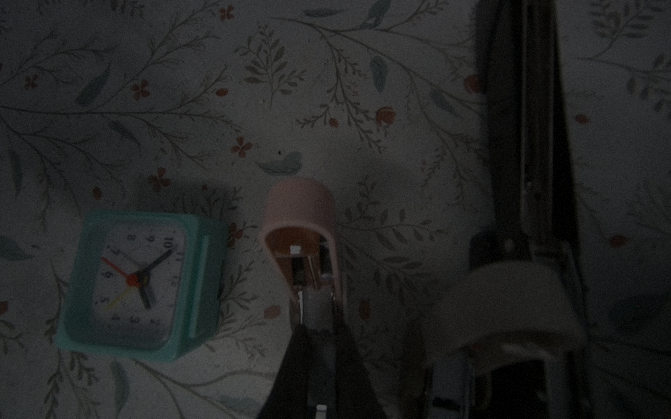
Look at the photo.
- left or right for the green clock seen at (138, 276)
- left
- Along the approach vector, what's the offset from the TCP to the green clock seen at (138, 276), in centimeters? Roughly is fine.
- 2cm
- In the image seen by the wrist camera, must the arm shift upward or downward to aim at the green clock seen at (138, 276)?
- up
